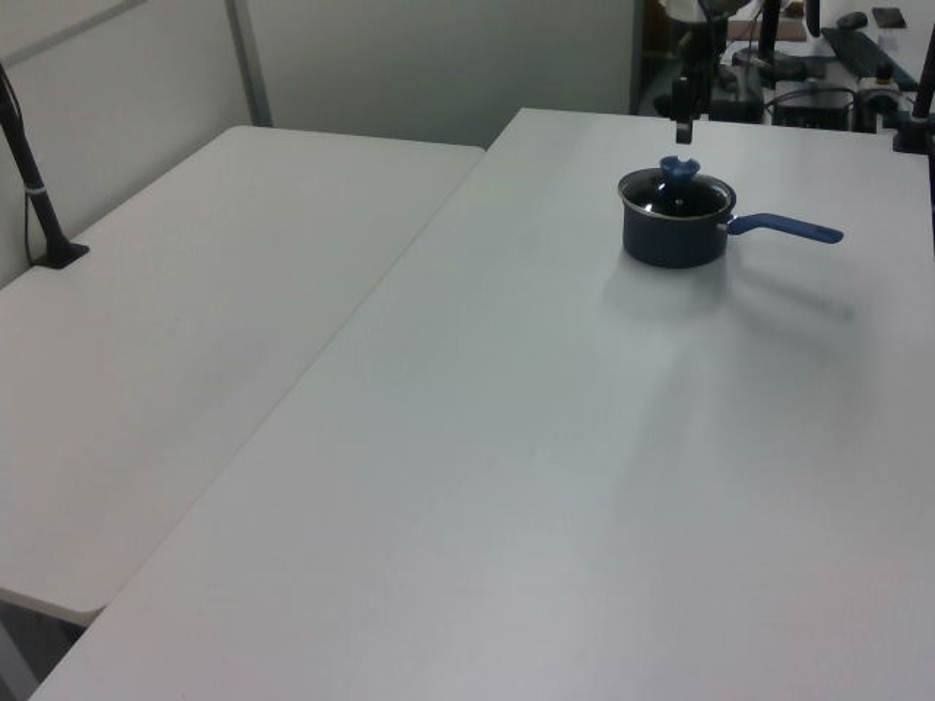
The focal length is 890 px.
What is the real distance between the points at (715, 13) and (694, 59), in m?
0.066
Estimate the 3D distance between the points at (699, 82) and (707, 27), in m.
0.073
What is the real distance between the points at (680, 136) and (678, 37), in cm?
13.4
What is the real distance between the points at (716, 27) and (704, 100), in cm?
14.9
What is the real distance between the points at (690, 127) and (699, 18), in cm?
15.0
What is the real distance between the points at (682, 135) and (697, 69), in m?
0.089
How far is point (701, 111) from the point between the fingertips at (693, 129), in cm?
4.4
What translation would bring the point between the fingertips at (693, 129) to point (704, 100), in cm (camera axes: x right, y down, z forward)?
2.0, -4.5, 1.0
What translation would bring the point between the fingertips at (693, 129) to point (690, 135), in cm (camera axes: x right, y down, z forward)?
-1.6, 2.0, -4.7
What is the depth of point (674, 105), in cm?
119.7
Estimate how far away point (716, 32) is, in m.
1.160
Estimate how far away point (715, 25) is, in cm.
116.4
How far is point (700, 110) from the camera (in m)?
1.309
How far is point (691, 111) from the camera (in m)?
1.215
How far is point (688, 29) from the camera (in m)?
1.164
